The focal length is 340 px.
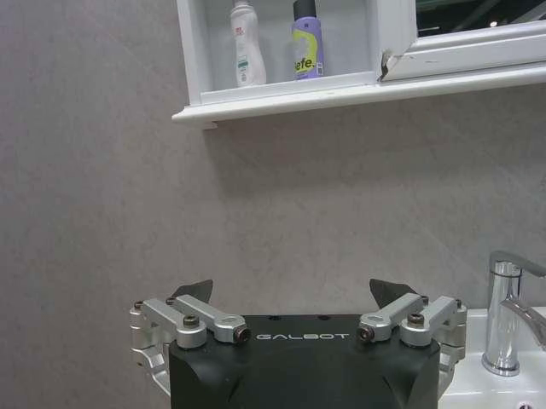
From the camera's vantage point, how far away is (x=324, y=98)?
44.8 cm

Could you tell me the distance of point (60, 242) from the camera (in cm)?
67.1

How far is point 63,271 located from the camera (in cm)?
68.1

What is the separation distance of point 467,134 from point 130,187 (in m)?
0.60

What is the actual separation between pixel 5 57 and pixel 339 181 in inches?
26.24

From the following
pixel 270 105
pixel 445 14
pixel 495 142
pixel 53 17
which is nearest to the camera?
pixel 270 105

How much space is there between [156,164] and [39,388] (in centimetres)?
57.9

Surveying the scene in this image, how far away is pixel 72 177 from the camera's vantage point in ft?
2.12

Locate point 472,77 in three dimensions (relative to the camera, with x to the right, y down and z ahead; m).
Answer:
(0.257, -0.171, 0.431)

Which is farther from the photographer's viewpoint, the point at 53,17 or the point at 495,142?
the point at 53,17

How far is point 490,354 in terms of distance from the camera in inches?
20.79

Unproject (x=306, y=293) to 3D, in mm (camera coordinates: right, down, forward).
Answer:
(60, 158, 624)

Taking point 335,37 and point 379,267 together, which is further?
point 379,267

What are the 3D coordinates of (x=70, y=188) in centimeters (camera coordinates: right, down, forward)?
(-40.0, -4.0, 65.1)

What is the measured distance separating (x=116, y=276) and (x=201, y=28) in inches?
19.25

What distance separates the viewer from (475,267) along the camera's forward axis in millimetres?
582

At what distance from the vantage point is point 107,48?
0.60 m

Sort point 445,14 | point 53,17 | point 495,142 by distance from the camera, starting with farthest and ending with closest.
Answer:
point 53,17 → point 495,142 → point 445,14

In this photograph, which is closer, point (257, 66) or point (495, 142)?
point (257, 66)

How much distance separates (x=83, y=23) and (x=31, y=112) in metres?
0.20

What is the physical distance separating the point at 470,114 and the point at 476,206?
0.15 metres

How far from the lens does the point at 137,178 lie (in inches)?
24.81

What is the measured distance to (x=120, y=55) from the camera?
0.60 m
